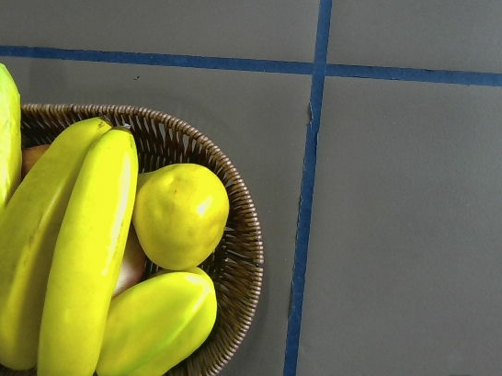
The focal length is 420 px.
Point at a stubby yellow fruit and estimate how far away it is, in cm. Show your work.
Pixel: (179, 215)
Edge pixels: (170, 268), (189, 162)
Apparent size = √((189 − 170)² + (268 − 162)²) = 108 px
Actual size ≈ 7.5 cm
Distance from the camera = focal length × actual size / apparent size = 420 × 7.5 / 108 = 29.2 cm
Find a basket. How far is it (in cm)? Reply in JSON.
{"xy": [165, 139], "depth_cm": 34.3}
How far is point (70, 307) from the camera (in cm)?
25.6
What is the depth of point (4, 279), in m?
0.267
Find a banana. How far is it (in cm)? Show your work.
Pixel: (96, 222)
Edge pixels: (56, 246), (120, 261)
Apparent size = √((120 − 56)² + (261 − 246)²) = 66 px
Actual size ≈ 3.9 cm
Distance from the camera = focal length × actual size / apparent size = 420 × 3.9 / 66 = 24.8 cm
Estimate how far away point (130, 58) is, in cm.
37.8
